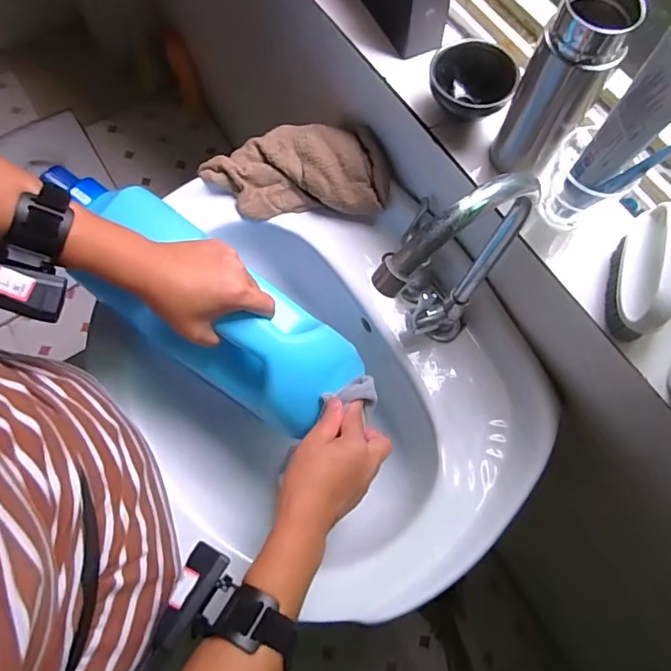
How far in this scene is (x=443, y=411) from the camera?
0.620 meters

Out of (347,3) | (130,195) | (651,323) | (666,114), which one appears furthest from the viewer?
(347,3)

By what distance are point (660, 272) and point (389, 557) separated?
1.220ft

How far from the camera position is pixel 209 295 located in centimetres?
43.6

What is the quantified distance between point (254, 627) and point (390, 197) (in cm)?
49.5

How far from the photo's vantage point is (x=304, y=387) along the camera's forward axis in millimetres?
500

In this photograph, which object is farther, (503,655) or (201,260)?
(503,655)

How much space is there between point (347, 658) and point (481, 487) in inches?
36.06

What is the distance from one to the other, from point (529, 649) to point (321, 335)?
105.8cm

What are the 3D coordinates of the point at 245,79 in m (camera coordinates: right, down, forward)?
(-0.276, -0.789, 1.520)

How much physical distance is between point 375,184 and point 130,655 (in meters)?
0.523

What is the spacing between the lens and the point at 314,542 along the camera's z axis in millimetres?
406

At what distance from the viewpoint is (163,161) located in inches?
56.05

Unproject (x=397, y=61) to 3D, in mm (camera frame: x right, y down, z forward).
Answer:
(69, -308, 549)

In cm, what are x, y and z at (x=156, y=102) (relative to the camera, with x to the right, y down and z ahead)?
(-56.4, -73.9, 157.8)

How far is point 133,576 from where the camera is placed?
1.332ft

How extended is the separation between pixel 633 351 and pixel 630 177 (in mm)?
163

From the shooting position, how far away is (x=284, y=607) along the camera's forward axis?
0.374 m

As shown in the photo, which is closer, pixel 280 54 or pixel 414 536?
pixel 414 536

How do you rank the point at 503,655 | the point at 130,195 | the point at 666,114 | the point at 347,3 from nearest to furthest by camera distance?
the point at 666,114
the point at 130,195
the point at 347,3
the point at 503,655

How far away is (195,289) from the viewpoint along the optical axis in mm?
433

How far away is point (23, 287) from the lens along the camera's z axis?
0.373 m

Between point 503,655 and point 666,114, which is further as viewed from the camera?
point 503,655
